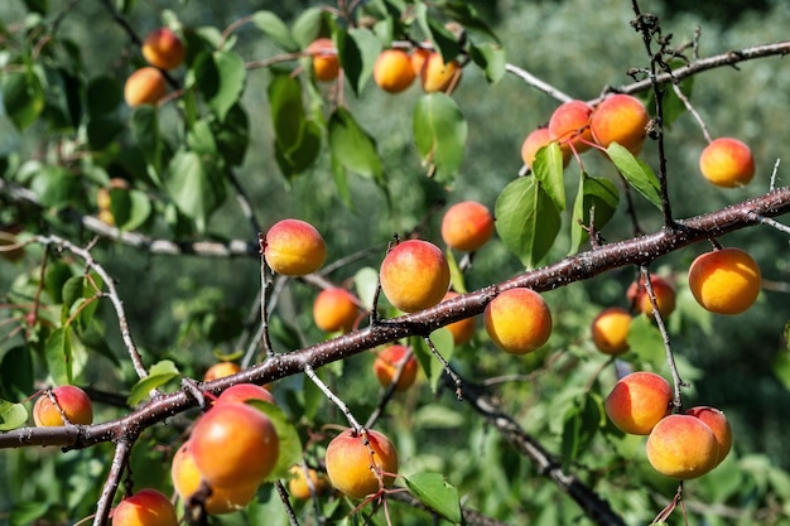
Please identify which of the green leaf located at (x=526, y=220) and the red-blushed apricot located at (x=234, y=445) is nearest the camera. red-blushed apricot
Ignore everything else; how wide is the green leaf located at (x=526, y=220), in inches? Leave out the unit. 1.7
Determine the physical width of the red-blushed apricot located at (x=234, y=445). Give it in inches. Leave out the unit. 1.6
